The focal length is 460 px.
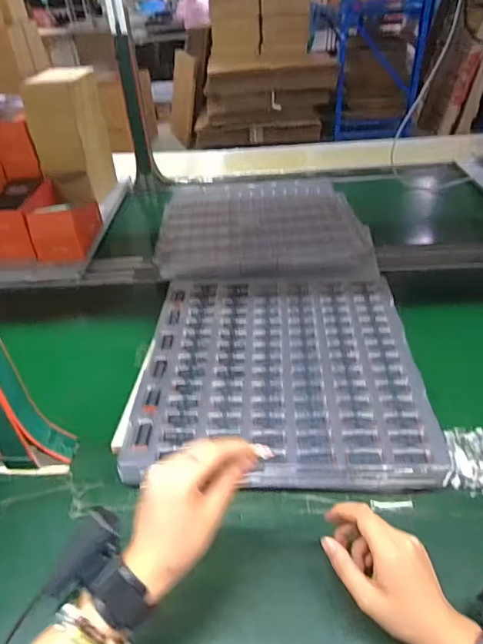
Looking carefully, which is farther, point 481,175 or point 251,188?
point 481,175

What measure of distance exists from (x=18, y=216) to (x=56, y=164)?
0.213m

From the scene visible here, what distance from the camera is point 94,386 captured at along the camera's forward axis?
1.325 meters

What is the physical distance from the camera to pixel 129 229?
4.652 feet

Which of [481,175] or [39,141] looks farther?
[481,175]

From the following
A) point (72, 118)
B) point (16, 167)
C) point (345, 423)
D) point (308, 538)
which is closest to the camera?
point (308, 538)

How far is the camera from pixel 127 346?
52.66 inches

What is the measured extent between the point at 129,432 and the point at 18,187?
718 mm

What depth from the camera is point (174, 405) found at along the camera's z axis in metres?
0.618

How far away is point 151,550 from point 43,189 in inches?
35.91

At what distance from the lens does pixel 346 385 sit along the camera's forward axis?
63.3 centimetres

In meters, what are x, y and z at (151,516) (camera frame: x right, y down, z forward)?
(-0.074, 0.159, 0.375)

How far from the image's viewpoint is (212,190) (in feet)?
3.830

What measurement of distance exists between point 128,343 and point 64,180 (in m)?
0.474

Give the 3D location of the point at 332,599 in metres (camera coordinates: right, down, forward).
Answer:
(0.092, 0.280, 0.461)

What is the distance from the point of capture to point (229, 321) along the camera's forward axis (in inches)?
29.78

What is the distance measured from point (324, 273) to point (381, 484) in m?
0.417

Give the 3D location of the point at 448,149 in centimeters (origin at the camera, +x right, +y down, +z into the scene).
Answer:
(66.3, -55.4, 146.9)

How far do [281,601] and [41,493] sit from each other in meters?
0.310

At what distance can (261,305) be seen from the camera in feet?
2.597

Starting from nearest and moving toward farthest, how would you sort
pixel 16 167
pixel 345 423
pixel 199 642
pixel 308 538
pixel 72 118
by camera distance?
pixel 199 642, pixel 308 538, pixel 345 423, pixel 72 118, pixel 16 167

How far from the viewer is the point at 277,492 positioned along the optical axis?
56.0 cm

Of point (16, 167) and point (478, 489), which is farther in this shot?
point (16, 167)
